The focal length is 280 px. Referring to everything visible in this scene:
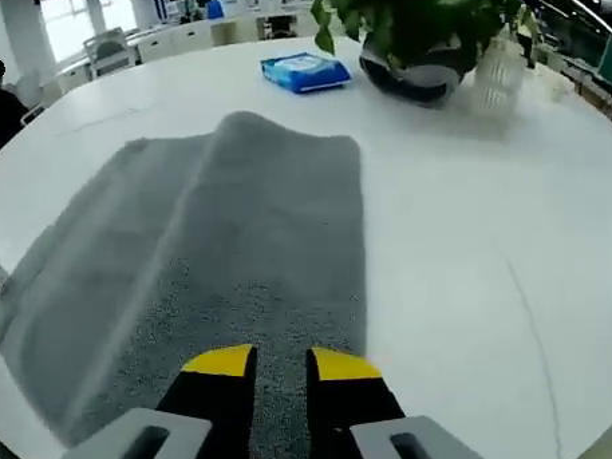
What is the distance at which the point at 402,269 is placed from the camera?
0.197 metres

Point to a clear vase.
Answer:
(501, 74)

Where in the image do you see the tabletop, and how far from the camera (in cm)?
[505,234], 21.3 cm

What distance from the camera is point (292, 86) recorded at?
42.5 centimetres

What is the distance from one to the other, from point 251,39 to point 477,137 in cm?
418.2

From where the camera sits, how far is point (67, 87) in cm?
206.0

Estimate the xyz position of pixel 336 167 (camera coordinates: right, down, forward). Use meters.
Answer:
(0.032, -0.062, 0.281)

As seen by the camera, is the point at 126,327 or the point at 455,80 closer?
the point at 126,327

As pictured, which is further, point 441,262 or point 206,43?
point 206,43

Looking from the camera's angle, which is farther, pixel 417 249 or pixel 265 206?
pixel 265 206

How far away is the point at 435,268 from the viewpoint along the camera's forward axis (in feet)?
0.642

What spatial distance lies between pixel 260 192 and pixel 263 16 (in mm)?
2881

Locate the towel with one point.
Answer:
(217,234)

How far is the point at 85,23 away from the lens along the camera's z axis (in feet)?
10.467

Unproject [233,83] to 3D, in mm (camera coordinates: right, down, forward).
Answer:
(-143, -299, 510)

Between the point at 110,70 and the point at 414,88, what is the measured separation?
9.667ft

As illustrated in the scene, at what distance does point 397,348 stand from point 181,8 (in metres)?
6.159

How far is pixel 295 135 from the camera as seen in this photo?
0.328 m

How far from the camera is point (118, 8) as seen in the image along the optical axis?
3.766 metres

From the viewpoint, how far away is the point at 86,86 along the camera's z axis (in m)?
0.839
